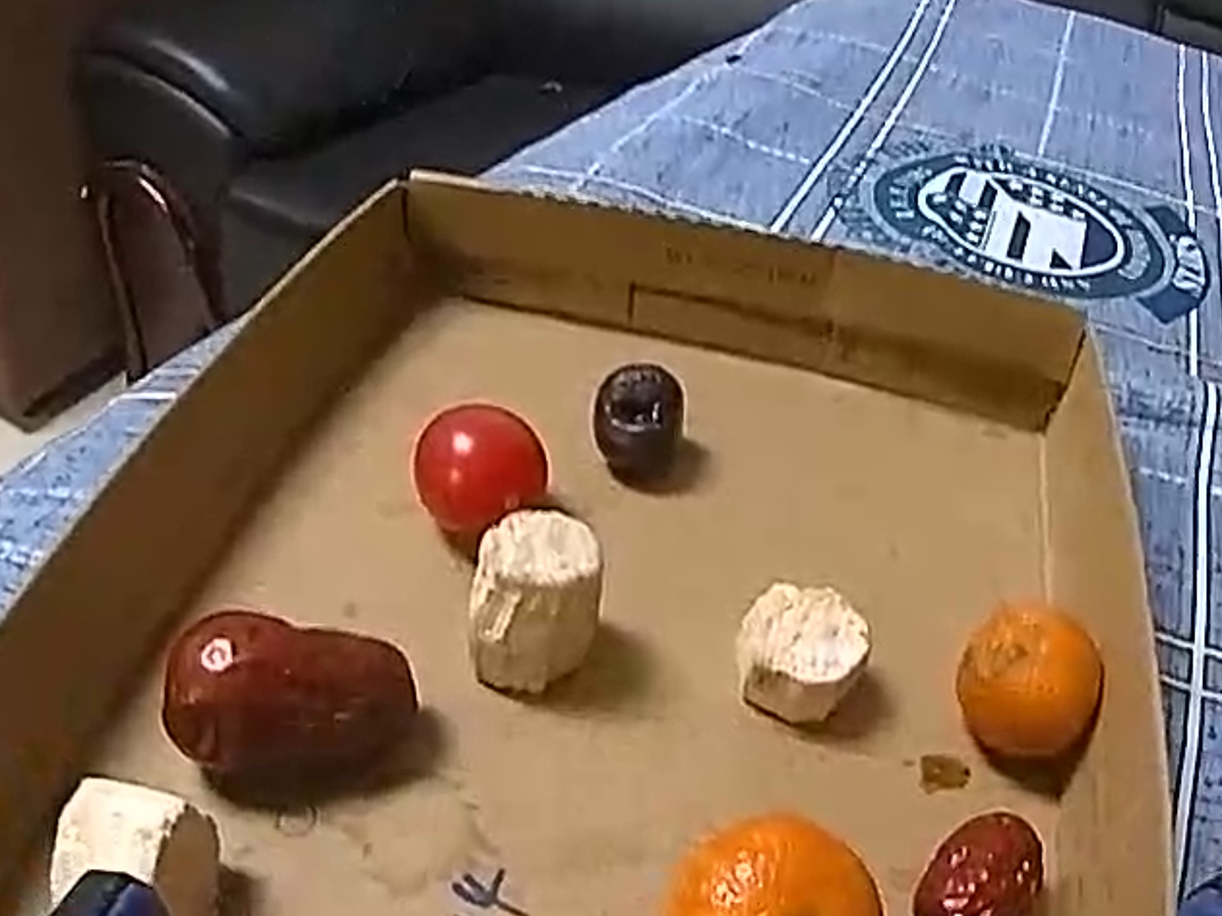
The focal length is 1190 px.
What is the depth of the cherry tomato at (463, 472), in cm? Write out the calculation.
True size ≈ 2.9 cm
Edge pixels: (421, 498), (533, 430)
Apparent size = √((533 − 421)² + (498 − 430)²) = 131 px
Depth = focal length × true size / apparent size = 1190 × 2.9 / 131 = 26.3 cm
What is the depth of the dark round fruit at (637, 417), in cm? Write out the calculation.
True size ≈ 2.9 cm
Edge pixels: (637, 365), (637, 483)
Apparent size = 483 − 365 = 118 px
Depth = focal length × true size / apparent size = 1190 × 2.9 / 118 = 29.2 cm
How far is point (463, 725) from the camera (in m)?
0.235
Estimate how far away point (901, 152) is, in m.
0.494
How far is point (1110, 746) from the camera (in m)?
0.221
